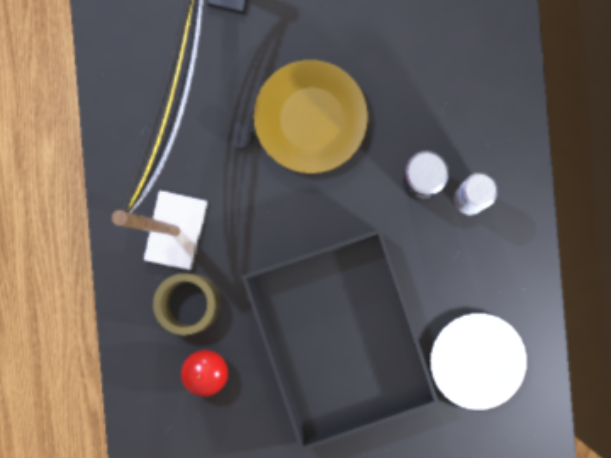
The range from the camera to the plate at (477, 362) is 3.9 ft.
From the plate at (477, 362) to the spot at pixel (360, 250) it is 0.9 ft.
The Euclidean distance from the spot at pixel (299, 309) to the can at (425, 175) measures 1.0 ft.
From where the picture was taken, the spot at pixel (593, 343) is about 4.8 ft away.
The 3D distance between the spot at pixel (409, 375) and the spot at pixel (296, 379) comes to 0.6 ft.
